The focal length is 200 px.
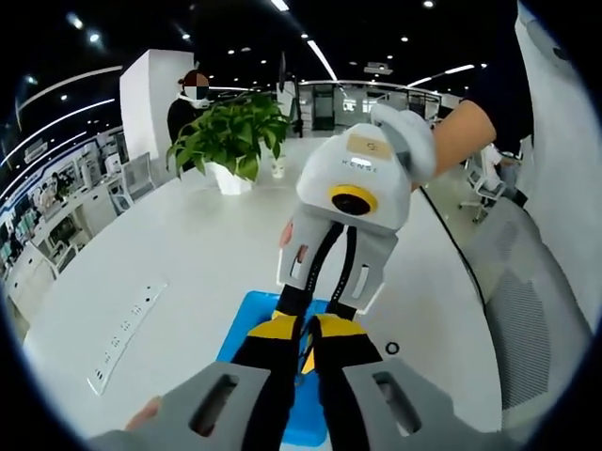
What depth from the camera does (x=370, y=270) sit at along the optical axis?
5.47 inches

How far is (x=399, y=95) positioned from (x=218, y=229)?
6133 millimetres

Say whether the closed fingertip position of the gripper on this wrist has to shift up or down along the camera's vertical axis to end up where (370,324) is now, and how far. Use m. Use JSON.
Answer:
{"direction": "down", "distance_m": 0.076}

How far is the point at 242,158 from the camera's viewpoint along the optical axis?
517 mm

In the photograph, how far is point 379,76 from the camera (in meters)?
4.141

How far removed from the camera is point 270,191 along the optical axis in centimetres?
63.2

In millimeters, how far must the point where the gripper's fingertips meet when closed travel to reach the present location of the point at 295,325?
18

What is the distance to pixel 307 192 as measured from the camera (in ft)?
0.397

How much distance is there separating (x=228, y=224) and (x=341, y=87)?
231.60 inches

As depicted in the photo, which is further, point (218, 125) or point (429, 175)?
point (218, 125)

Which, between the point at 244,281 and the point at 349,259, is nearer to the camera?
the point at 349,259

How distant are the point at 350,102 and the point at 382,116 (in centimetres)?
602.1

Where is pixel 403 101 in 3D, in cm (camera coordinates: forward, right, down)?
(437.2, 282.7, -360.7)

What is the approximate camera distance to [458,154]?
173 millimetres

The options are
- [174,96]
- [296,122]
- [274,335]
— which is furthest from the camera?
[174,96]

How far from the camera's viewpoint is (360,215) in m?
0.124

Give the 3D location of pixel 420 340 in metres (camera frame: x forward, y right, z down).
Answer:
(0.200, 0.155, 0.154)

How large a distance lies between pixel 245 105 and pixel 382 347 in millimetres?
662

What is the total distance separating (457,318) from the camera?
0.210 metres

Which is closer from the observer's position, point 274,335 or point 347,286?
point 274,335

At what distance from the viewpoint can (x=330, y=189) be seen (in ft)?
0.351

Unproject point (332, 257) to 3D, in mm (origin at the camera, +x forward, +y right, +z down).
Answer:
(355, 50, 58)

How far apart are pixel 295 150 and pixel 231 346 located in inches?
44.70

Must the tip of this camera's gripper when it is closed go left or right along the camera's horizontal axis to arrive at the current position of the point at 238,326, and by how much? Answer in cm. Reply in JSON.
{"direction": "left", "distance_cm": 8.0}

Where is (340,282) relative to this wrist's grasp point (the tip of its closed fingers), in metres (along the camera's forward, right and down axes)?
(0.025, 0.022, -0.017)

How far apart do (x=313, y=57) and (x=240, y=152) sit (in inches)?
193.83

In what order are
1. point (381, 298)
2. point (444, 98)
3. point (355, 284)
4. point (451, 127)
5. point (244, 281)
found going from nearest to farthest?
point (355, 284), point (451, 127), point (381, 298), point (244, 281), point (444, 98)
